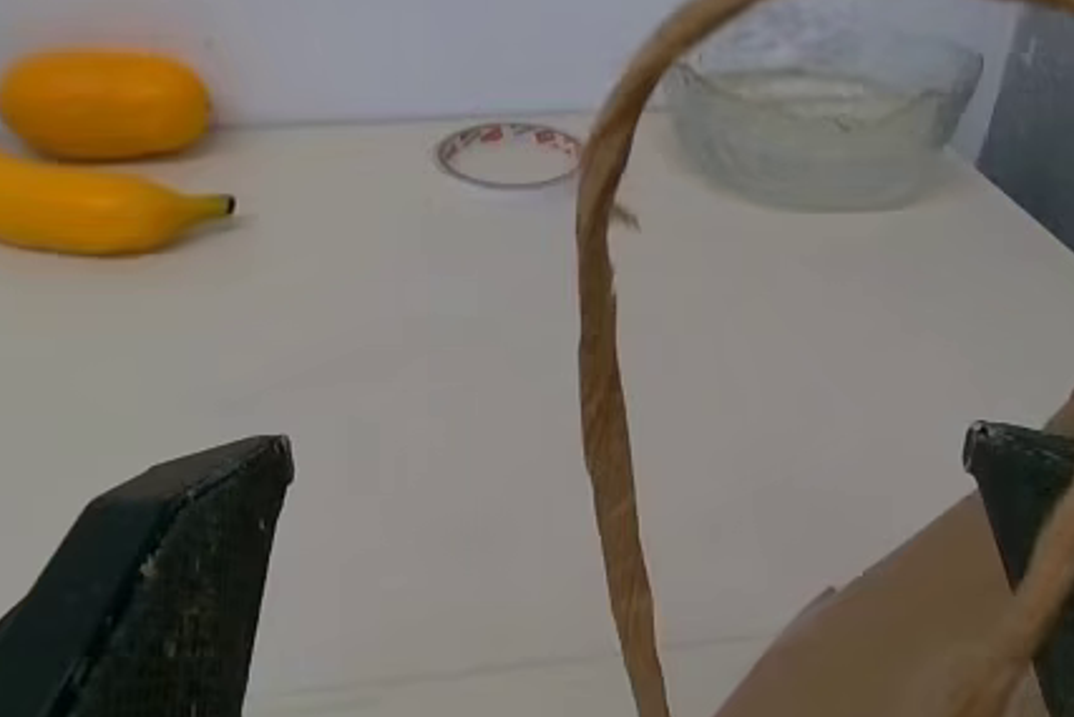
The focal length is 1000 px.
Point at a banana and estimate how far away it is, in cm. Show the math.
Pixel: (33, 205)
Opposite edges: (56, 250), (76, 167)
Apparent span = sqrt((76 - 56)^2 + (250 - 167)^2) = 85 px
Real span: about 4.2 cm
Depth = focal length * real span / apparent span = 1000 * 4.2 / 85 = 49.4 cm
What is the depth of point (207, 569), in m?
0.081
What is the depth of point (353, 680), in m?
0.278
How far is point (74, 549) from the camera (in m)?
0.073
